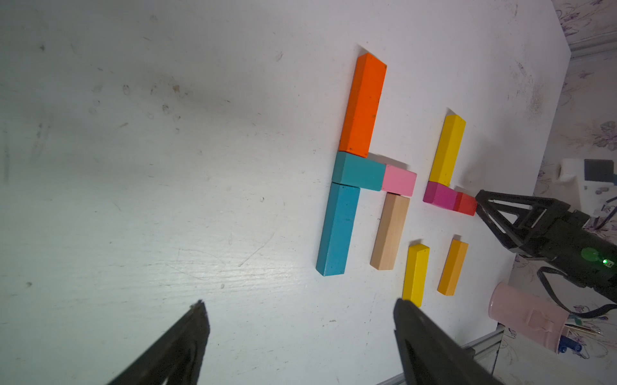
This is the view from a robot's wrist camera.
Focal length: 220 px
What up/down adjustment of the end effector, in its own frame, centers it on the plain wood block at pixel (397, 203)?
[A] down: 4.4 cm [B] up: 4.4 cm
[A] down: 4.4 cm
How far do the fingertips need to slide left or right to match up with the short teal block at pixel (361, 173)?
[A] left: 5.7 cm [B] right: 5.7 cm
[B] right: 5.7 cm
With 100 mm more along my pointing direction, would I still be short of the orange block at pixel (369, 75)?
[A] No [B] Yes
[B] Yes
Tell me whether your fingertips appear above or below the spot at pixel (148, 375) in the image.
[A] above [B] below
[A] above
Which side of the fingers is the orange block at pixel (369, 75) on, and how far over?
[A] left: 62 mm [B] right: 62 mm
[B] right: 62 mm
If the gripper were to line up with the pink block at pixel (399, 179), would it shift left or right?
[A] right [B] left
[A] right
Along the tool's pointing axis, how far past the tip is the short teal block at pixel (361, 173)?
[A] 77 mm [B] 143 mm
[B] 143 mm
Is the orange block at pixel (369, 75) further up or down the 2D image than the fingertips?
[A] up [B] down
[A] up
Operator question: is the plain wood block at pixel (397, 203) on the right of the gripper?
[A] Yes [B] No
[A] Yes
